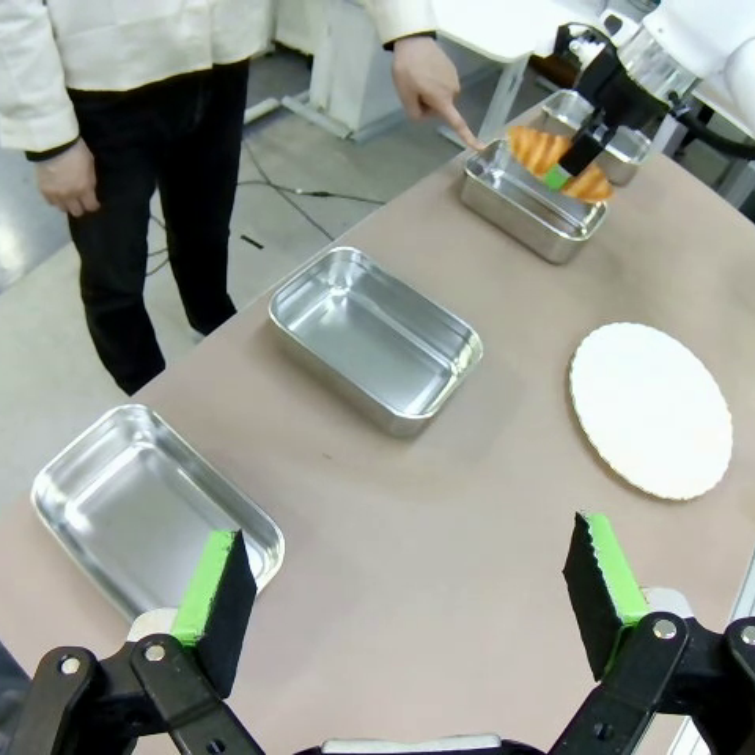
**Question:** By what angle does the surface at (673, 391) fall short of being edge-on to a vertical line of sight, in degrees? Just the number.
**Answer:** 89

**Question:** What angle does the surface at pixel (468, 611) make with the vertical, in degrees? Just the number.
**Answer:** 90

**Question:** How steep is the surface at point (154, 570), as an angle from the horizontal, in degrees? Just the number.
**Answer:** 1

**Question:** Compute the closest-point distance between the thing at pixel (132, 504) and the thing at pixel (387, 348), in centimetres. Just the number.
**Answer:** 12

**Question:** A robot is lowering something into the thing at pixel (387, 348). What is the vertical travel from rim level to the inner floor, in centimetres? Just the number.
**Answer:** 5

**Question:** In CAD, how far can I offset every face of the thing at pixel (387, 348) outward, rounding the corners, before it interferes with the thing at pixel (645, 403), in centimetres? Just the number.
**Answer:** 12

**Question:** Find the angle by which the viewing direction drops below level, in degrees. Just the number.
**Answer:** 57

